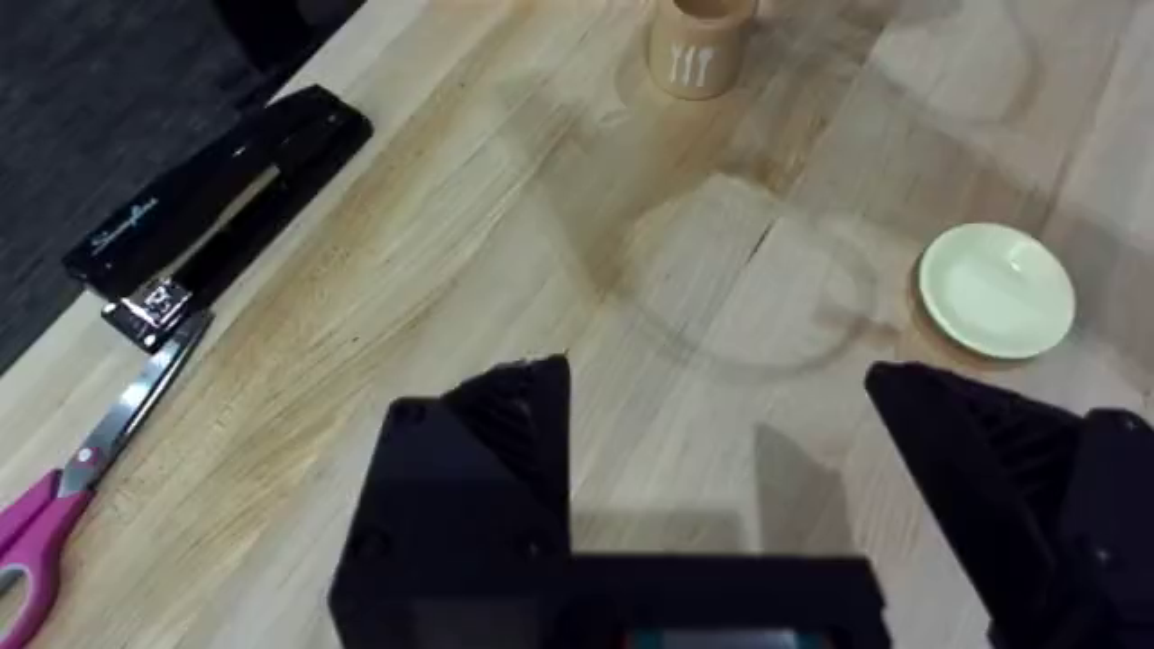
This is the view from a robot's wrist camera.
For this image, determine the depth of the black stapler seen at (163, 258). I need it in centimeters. It's roughly 33.4 cm from the lens.
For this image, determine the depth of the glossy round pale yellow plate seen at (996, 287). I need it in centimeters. It's roughly 36.0 cm from the lens.
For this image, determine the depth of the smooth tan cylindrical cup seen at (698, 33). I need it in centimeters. It's roughly 37.1 cm from the lens.
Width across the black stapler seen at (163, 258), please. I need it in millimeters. Somewhere near 62 mm.
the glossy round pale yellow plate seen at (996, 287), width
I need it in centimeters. 8.0 cm, roughly.
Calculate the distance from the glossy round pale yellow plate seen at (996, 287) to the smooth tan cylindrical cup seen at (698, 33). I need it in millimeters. About 216 mm.
